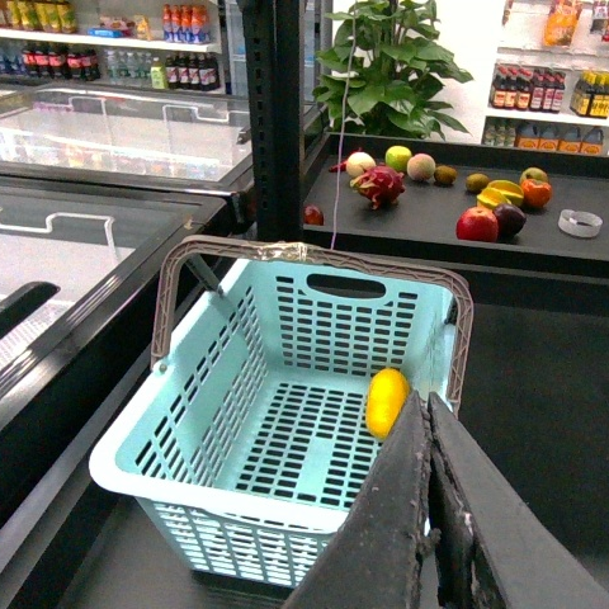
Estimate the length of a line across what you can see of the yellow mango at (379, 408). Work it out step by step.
Real span ~ 9.6 cm
Opposite edges: (369, 431), (398, 369)
Apparent span = sqrt((398 - 369)**2 + (431 - 369)**2) = 68 px
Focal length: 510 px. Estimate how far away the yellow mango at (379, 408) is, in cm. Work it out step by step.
Depth = focal length * real span / apparent span = 510 * 9.6 / 68 = 72.0 cm
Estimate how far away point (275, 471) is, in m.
0.626
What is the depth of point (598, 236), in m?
1.279
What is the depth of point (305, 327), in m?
0.731
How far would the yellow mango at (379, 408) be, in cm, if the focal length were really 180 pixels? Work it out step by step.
Depth = focal length * real span / apparent span = 180 * 9.6 / 68 = 25.4 cm
